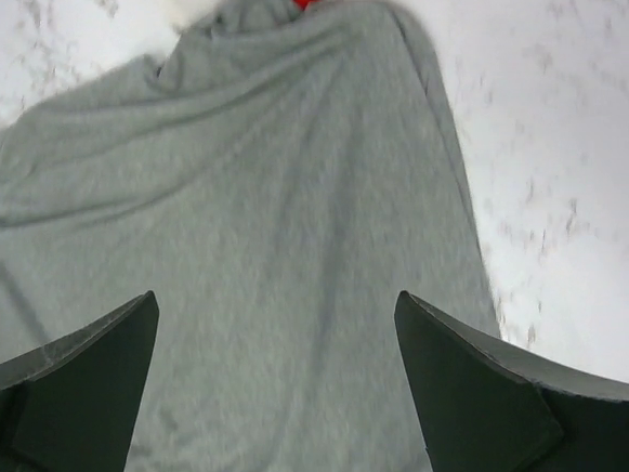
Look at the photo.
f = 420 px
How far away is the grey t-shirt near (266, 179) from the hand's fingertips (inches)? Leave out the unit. 8.8
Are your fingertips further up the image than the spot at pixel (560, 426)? yes
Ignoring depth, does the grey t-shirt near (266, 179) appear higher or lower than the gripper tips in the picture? higher
